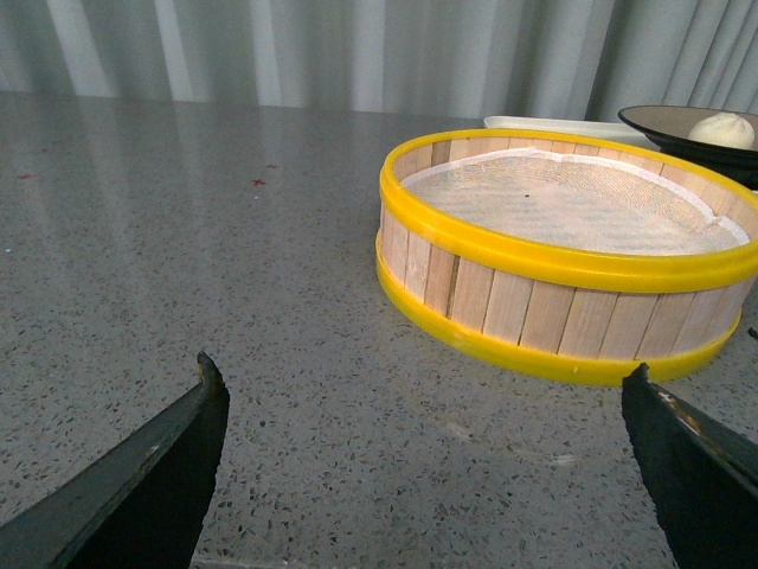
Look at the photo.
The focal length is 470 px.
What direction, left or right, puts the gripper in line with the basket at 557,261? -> The basket at 557,261? right.
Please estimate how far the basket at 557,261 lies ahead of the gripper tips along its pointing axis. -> About 98 mm along the axis.
